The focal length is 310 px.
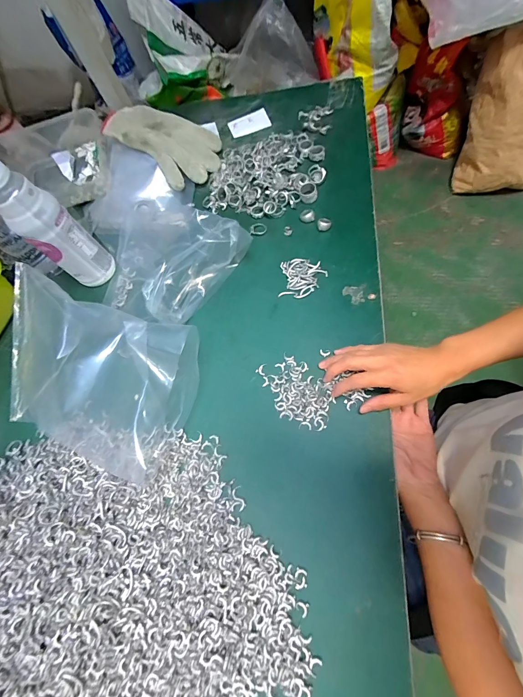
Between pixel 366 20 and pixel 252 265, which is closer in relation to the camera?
pixel 252 265

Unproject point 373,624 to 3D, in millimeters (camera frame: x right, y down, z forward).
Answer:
(116, 286, 301)

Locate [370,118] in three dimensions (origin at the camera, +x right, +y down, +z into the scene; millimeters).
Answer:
(467, -968, 1332)

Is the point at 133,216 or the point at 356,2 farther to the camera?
the point at 356,2

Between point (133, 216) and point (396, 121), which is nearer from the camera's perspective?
point (133, 216)

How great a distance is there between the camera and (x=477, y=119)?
3.858 ft

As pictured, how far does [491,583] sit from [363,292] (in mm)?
339

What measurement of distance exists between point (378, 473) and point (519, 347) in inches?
8.16

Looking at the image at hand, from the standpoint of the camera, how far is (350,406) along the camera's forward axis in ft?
1.24

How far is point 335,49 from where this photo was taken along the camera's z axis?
1228 mm

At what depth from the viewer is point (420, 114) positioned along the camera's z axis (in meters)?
1.36

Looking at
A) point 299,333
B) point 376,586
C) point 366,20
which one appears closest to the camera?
point 376,586

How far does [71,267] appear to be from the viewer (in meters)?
0.49

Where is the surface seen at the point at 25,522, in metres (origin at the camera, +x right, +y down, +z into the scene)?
(-0.270, 0.203, 0.368)

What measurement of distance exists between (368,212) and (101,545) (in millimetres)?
580

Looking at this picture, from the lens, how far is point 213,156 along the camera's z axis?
0.57 metres

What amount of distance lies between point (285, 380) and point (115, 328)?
0.709 ft

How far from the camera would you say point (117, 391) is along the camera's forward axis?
45.7 centimetres

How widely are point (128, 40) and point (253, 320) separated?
1901 mm

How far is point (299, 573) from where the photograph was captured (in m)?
0.33

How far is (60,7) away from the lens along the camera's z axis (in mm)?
489

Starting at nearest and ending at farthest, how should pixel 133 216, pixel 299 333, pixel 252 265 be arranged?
pixel 299 333
pixel 252 265
pixel 133 216

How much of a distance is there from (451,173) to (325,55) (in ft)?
2.43
